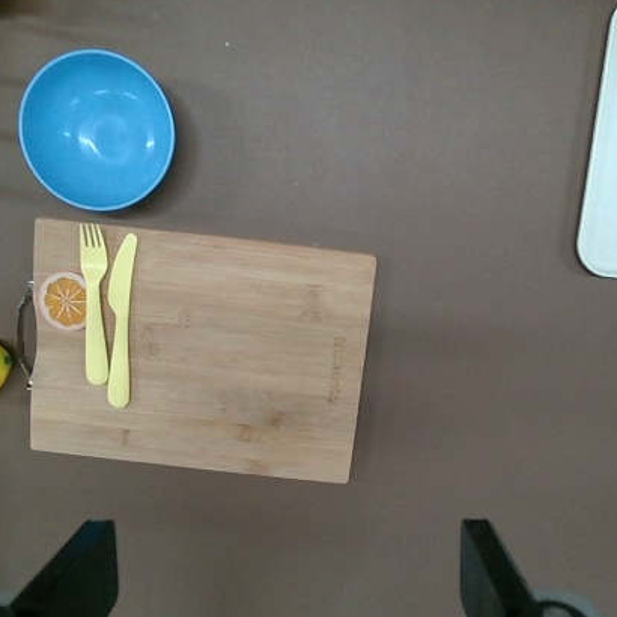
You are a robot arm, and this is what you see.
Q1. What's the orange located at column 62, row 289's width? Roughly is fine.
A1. 2 inches

